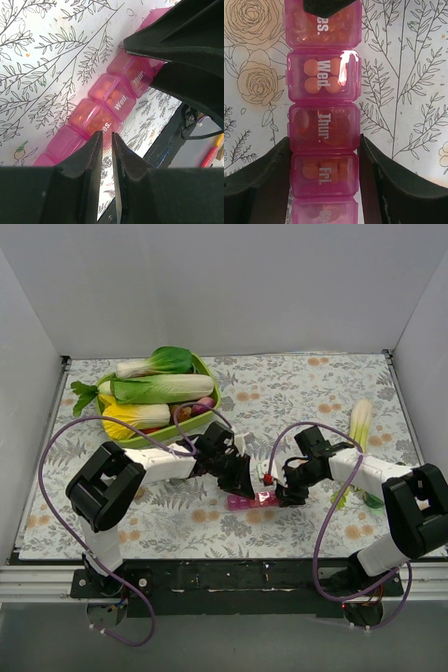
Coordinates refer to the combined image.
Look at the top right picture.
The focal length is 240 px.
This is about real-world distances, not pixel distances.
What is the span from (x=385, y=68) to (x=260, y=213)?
11.1 centimetres

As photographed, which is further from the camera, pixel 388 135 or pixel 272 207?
pixel 388 135

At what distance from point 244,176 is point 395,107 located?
4.10 inches

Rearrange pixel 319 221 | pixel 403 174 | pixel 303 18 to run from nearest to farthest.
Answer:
pixel 403 174
pixel 303 18
pixel 319 221

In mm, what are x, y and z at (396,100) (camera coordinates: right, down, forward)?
(39, -7, 154)

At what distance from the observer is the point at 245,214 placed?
0.063 m

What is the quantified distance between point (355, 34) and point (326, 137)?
0.187 feet

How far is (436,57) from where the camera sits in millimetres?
150

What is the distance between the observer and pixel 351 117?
0.130 m

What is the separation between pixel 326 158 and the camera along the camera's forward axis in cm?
13.3

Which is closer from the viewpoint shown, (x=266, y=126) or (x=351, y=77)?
(x=351, y=77)

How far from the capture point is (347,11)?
11.9cm

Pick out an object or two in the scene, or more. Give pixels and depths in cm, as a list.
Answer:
- pill box [323, 121]: 12.8 cm

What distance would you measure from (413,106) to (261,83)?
9.9 cm

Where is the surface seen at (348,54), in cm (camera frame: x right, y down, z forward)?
(0.6, -3.0, 12.4)

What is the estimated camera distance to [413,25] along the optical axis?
146 mm

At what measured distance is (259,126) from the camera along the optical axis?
0.499ft

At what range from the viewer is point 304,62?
0.122 meters
